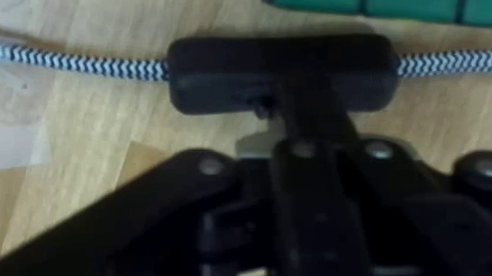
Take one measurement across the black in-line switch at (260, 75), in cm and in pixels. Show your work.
Physical span ~ 5.9 cm
Opposite edges: (167, 76), (398, 74)
Apparent span = sqrt((398 - 167)**2 + (76 - 74)**2) = 231 px
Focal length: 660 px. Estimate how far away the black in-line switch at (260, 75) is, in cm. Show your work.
Distance from the camera = focal length * physical span / apparent span = 660 * 5.9 / 231 = 16.9 cm
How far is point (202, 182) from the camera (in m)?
0.116
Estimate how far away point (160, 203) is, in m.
0.109
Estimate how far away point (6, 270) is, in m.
0.093
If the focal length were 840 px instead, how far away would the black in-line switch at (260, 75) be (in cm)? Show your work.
Distance from the camera = focal length * physical span / apparent span = 840 * 5.9 / 231 = 21.5 cm
